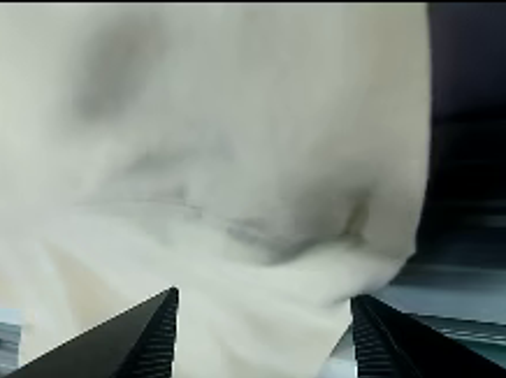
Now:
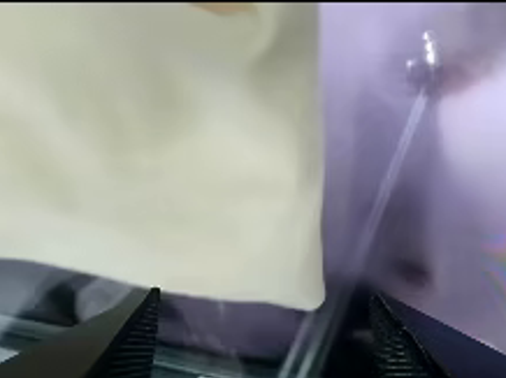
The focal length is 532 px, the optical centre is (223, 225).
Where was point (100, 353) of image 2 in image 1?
on the gripper
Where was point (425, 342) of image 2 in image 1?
on the gripper
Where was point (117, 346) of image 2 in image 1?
on the gripper
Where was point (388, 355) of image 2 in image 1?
on the gripper
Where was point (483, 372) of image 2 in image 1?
on the gripper
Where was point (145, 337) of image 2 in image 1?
on the gripper
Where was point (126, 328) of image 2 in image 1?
on the gripper
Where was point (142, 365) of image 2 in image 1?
on the gripper
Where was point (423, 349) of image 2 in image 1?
on the gripper
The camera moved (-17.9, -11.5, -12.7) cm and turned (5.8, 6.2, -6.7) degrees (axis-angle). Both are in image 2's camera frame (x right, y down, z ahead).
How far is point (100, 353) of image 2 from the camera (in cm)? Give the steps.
Match in image 1: it moves with the camera, so can't triangulate
Depth ≈ 12.0 cm
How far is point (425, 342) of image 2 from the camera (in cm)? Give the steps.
Match in image 1: it moves with the camera, so can't triangulate
Depth ≈ 12.6 cm
